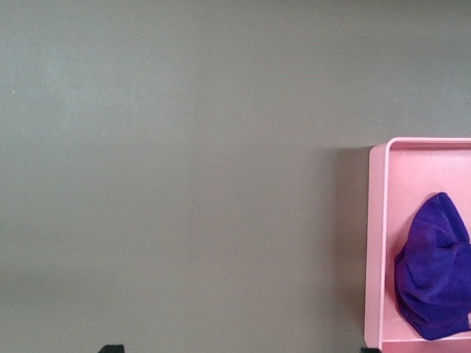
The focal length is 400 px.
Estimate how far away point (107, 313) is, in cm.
59.0
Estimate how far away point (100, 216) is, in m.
0.567
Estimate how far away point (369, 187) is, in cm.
57.8
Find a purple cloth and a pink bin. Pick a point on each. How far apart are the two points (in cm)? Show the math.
Purple cloth: pixel (440, 273), depth ≈ 54.3 cm
Pink bin: pixel (375, 251), depth ≈ 53.5 cm
Offset in the image plane ≈ 9.7 cm
Depth offset = 54.3 - 53.5 = 0.8 cm
Distance = √(offset in the image plane² + depth offset²) = √(9.7² + 0.8²) = 9.7 cm
